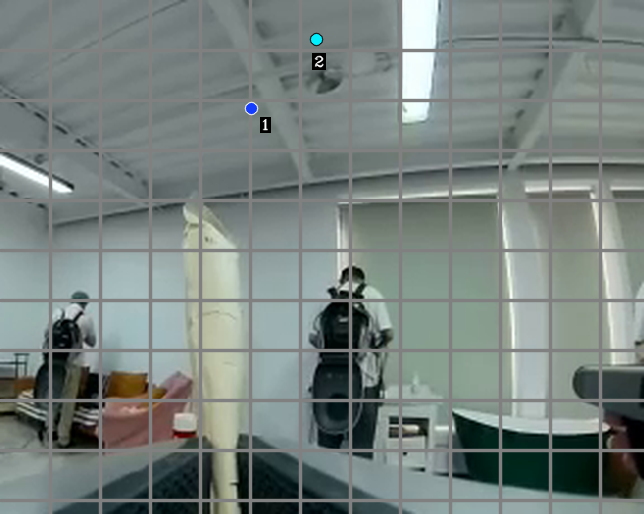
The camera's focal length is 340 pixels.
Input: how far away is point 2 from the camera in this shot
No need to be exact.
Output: 6 ft
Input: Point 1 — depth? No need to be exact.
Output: 8 ft
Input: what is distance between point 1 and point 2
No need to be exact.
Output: 3 ft
